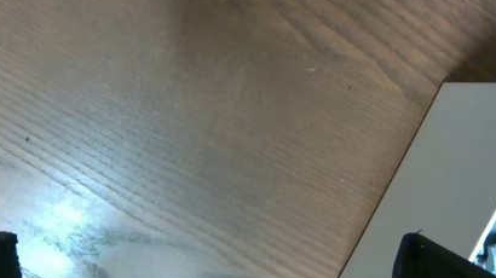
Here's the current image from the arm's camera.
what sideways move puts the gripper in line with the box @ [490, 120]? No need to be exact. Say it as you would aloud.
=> nineteen centimetres to the right
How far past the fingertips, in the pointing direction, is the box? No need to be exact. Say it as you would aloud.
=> sixteen centimetres
